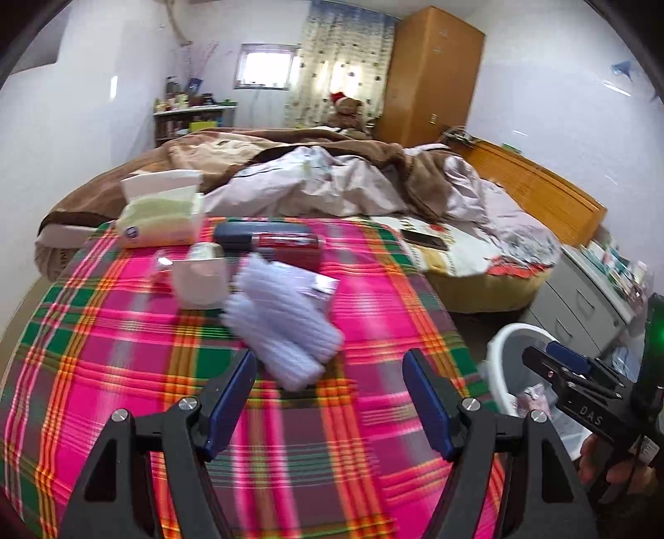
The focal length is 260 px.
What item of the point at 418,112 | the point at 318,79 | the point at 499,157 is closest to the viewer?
the point at 499,157

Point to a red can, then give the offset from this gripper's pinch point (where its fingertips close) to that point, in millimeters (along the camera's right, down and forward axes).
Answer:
(286,245), offset (-48, -84, 167)

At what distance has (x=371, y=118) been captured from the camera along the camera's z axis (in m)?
2.140

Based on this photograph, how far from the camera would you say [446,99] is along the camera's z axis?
1.471 meters

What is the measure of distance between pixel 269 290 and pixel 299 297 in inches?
1.04

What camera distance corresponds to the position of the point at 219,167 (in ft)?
2.479

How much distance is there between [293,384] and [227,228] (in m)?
0.247

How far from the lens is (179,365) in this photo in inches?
7.85

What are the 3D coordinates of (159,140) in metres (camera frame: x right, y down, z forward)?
(-1.546, -1.342, 1.678)

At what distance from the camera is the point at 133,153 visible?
1381 millimetres

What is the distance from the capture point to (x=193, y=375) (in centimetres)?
19.6

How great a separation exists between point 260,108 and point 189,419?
2.734 meters

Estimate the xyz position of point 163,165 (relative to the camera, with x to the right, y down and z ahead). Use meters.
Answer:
(-0.572, -0.422, 0.683)

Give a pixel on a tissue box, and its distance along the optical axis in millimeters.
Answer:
(162,216), 301 millimeters

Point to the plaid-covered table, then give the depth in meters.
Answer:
(125,394), 0.158 meters

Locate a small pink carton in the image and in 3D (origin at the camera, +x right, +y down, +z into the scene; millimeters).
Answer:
(320, 286), at (-7, 0, 238)

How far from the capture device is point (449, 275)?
0.664 meters

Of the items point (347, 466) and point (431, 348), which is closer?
point (347, 466)

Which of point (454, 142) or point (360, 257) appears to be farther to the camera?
point (454, 142)

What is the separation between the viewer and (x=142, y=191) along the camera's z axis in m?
0.289

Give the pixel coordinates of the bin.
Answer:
(502, 361)

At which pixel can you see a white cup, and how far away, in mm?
(199, 282), 238 mm

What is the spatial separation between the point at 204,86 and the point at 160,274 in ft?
8.623
